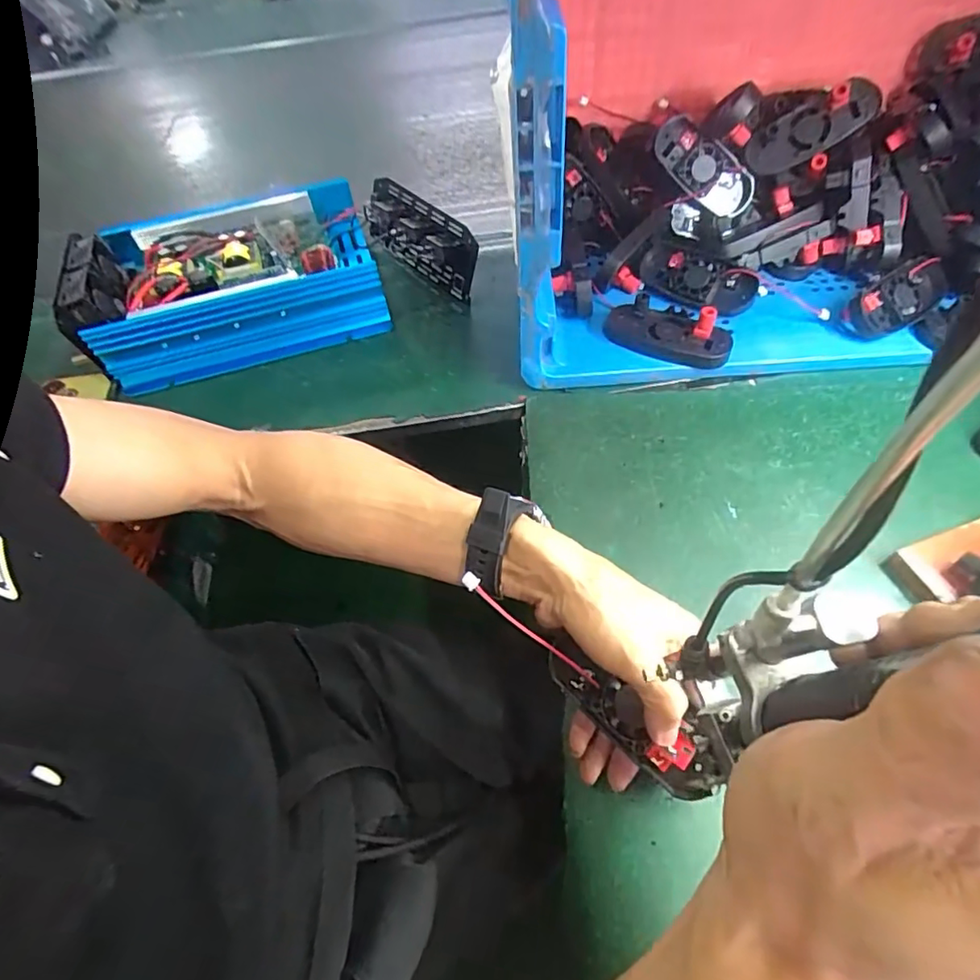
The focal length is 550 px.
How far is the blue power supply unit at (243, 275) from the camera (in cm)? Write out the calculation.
Edges: (57, 326), (369, 249)
Physical size ≈ 36.0 cm
Size in pixels = √((369 - 57)² + (326 - 249)²) = 321 px
Depth = focal length × physical size / size in pixels = 550 × 36.0 / 321 = 61.7 cm
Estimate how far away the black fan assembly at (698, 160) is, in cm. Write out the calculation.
Edges: (661, 125), (745, 210)
Physical size ≈ 12.6 cm
Size in pixels = √((745 - 661)² + (210 - 125)²) = 120 px
Depth = focal length × physical size / size in pixels = 550 × 12.6 / 120 = 57.8 cm
